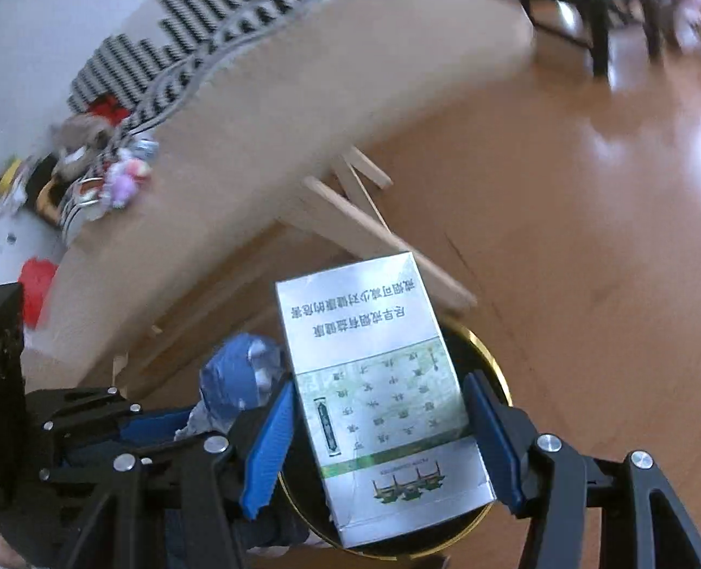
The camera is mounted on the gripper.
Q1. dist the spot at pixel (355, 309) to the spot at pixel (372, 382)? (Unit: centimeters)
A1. 2.8 cm.

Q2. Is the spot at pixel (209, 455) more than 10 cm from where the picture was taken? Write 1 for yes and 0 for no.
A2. 0

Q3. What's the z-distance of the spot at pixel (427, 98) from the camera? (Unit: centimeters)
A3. 18.5 cm.

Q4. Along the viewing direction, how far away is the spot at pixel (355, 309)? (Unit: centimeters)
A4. 12.4 cm.

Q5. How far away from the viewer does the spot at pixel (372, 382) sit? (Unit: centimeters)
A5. 11.1 cm.

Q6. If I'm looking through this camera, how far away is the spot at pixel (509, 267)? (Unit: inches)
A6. 22.1 in.

